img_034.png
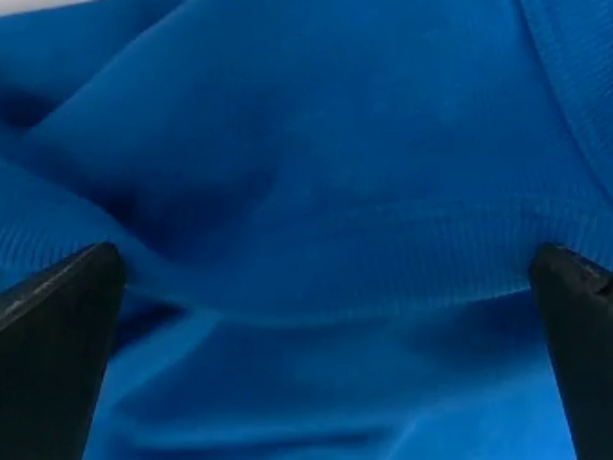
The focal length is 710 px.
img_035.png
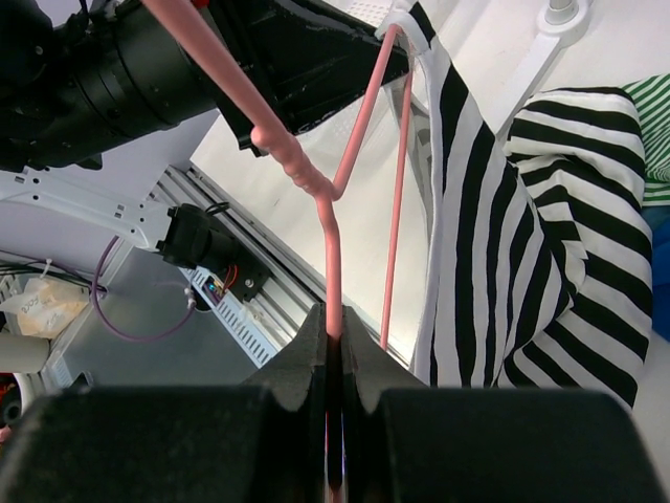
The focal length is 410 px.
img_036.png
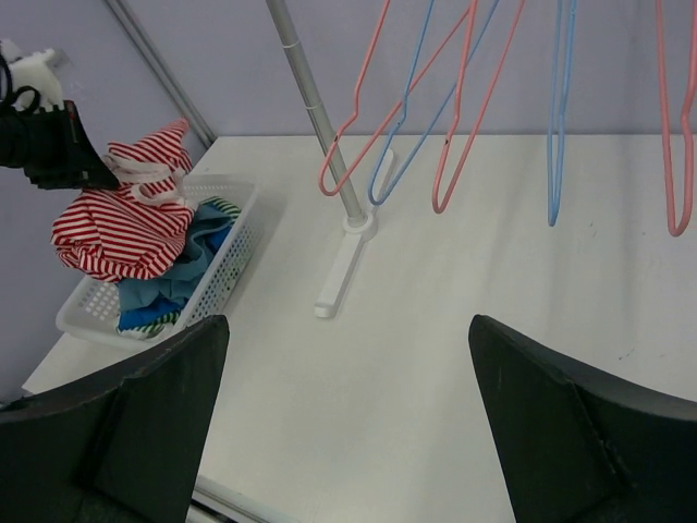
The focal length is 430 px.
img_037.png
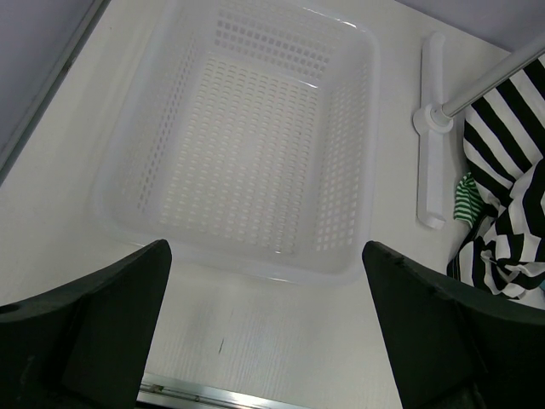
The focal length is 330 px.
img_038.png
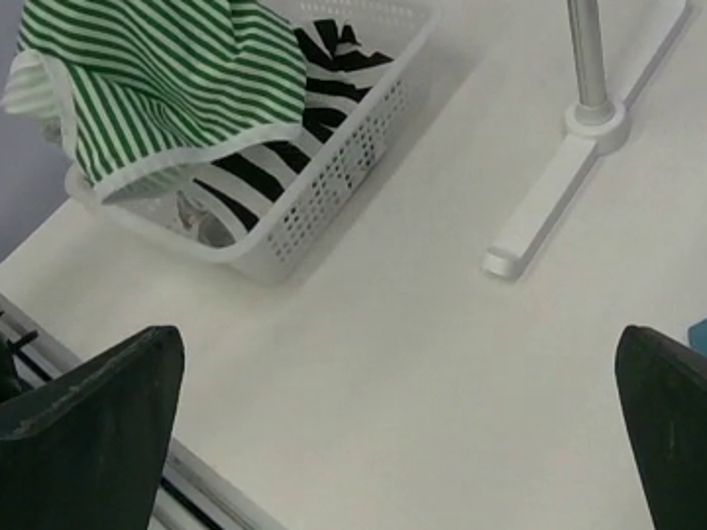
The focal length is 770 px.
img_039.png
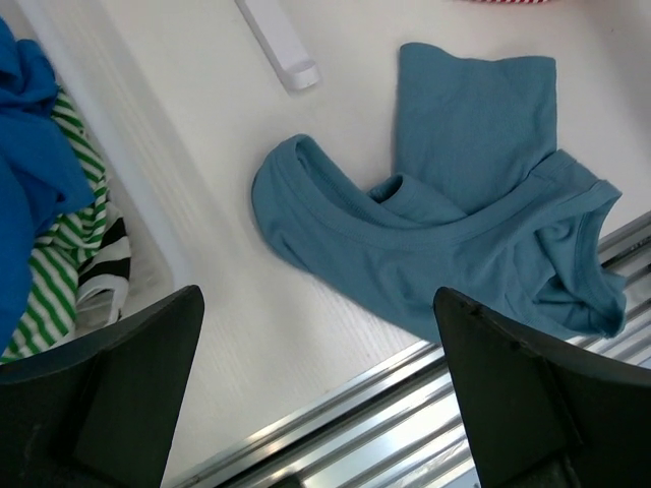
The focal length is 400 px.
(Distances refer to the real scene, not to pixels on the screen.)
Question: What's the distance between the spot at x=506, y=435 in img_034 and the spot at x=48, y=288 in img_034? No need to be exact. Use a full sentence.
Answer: distance from the spot at x=506, y=435 in img_034 to the spot at x=48, y=288 in img_034 is roughly 5 in

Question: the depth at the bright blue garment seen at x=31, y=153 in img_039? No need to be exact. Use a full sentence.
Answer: Seen from the camera, the bright blue garment seen at x=31, y=153 in img_039 lies at a depth of 9 in.

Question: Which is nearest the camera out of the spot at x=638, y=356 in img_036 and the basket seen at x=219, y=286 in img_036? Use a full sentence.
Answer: For the spot at x=638, y=356 in img_036 versus the basket seen at x=219, y=286 in img_036, closer to the camera is the spot at x=638, y=356 in img_036.

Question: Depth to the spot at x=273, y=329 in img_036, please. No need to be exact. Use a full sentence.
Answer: The distance from the camera to the spot at x=273, y=329 in img_036 comes out to 27 in.

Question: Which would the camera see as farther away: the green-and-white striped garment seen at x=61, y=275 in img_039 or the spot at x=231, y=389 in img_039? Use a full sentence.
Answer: For the green-and-white striped garment seen at x=61, y=275 in img_039 versus the spot at x=231, y=389 in img_039, the deeper object is the spot at x=231, y=389 in img_039.

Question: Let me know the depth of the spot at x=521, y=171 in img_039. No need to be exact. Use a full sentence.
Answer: The spot at x=521, y=171 in img_039 sits 14 in from the camera.

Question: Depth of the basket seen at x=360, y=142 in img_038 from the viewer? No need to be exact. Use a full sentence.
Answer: Looking through the camera, the basket seen at x=360, y=142 in img_038 is about 28 in away.

